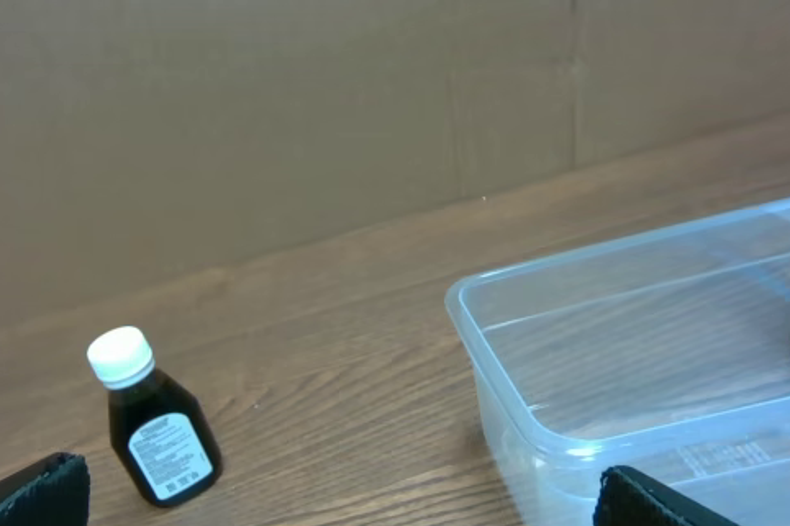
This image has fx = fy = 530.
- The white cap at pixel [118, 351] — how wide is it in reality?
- approx. 3 cm
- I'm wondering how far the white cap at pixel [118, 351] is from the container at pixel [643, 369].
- approx. 31 cm
